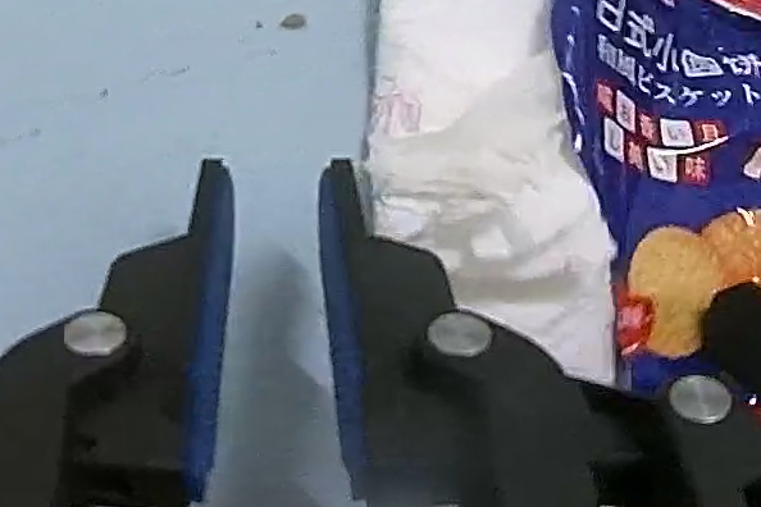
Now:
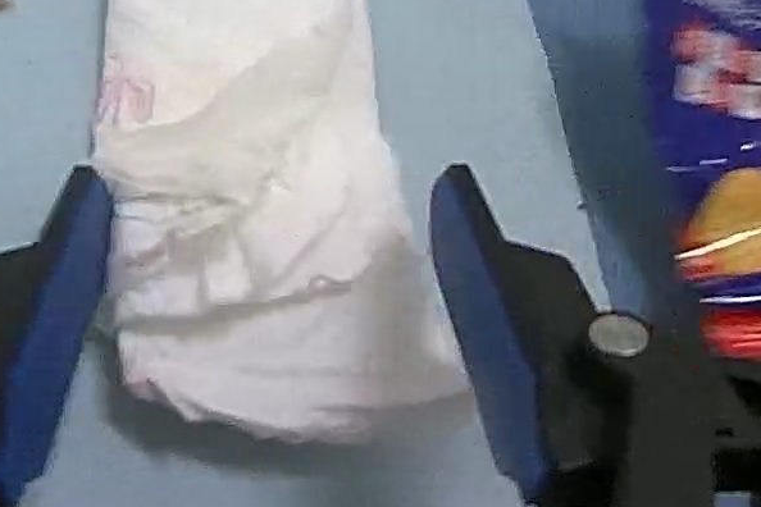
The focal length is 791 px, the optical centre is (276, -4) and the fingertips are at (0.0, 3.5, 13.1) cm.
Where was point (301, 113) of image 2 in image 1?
[546, 127]
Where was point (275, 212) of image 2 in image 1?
[529, 207]
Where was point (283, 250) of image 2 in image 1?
[539, 234]
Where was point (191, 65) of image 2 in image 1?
[452, 85]
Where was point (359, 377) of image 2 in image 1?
[606, 356]
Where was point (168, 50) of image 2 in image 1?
[433, 72]
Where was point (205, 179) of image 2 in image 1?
[467, 180]
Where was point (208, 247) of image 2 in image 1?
[472, 229]
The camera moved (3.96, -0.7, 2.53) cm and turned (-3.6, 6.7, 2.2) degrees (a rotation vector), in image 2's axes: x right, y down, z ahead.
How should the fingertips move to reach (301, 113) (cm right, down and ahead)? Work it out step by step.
Match in image 1: (546, 127)
Lens distortion: too large to triangulate
Depth ≈ 13.8 cm
Right of the camera = (x − centre x) × depth / focal length = (301 − 276) × 13.8 / 791 = 0.4 cm
Down from the camera = (y − centre y) × depth / focal length = (113 − (-4)) × 13.8 / 791 = 2.0 cm
Offset = (right, down, depth) − fingertips = (0.4, 2.0, 13.8) − (0.0, 3.5, 13.1) = (0.4, -1.5, 0.7) cm
Between the fingers? maybe
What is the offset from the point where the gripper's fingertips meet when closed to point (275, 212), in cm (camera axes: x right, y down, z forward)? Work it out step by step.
Match in image 1: (529, 207)
Lens distortion: too large to triangulate
Depth ≈ 12.2 cm
Right of the camera = (x − centre x) × depth / focal length = (275 − 276) × 12.2 / 791 = 0.0 cm
Down from the camera = (y − centre y) × depth / focal length = (212 − (-4)) × 12.2 / 791 = 3.3 cm
Offset = (right, down, depth) − fingertips = (0.0, 3.3, 12.2) − (0.0, 3.5, 13.1) = (0.0, -0.2, -0.9) cm
Between the fingers? yes
